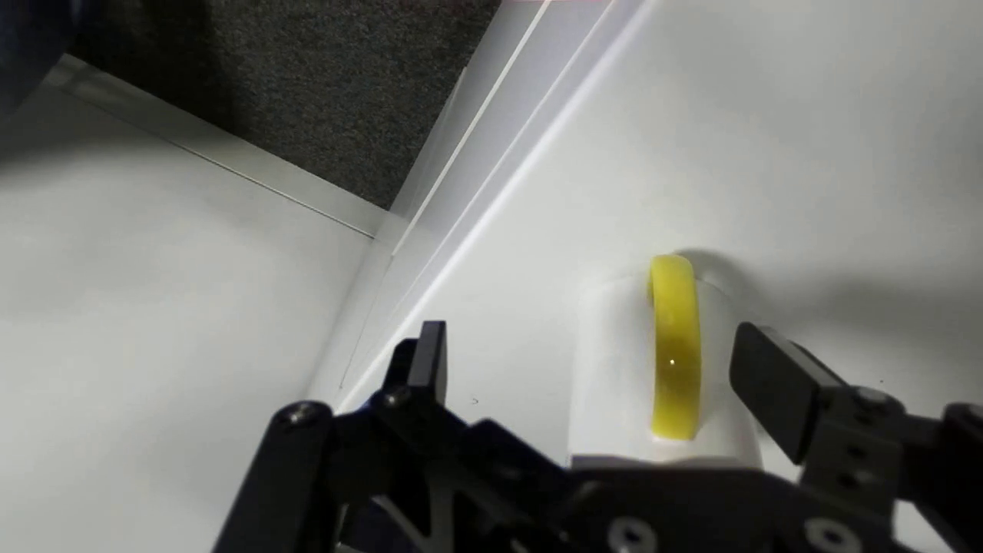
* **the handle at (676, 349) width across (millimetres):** 15
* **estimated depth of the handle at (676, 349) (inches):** 7.2
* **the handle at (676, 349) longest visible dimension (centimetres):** 7.3
